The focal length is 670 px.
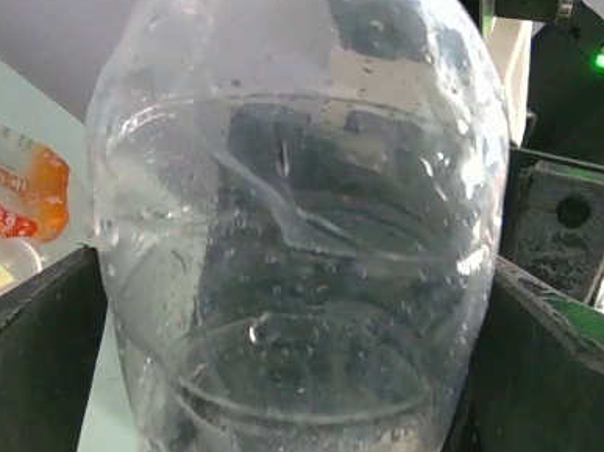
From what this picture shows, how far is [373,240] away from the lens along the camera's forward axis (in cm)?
8.7

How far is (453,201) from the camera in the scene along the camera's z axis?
8.8cm

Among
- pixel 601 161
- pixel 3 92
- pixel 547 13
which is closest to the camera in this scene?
pixel 547 13

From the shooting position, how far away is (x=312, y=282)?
8.8cm

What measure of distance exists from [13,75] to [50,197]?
0.253 meters

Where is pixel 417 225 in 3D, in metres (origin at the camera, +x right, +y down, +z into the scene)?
(0.015, 0.000, 0.087)

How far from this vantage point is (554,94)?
22.8cm

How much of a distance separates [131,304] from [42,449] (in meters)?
0.035

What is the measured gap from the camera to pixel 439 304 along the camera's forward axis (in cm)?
9.4

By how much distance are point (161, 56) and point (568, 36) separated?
0.185 metres

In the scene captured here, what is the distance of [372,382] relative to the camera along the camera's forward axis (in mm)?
96

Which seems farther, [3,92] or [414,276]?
[3,92]

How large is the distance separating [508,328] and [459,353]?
0.50 inches

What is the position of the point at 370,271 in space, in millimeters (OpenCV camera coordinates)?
(9, 6, 88)

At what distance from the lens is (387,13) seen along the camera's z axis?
0.082 metres

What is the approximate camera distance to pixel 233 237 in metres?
0.085

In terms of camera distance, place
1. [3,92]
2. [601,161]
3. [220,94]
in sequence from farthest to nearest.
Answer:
[3,92] > [601,161] > [220,94]

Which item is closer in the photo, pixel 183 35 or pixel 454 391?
pixel 183 35

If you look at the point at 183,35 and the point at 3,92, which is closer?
the point at 183,35

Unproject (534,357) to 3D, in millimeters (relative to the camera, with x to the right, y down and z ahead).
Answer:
(34, 19, 99)

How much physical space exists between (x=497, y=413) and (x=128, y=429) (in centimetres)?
43.2

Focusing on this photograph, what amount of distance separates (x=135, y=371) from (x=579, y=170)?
0.377 ft

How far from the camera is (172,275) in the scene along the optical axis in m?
0.090
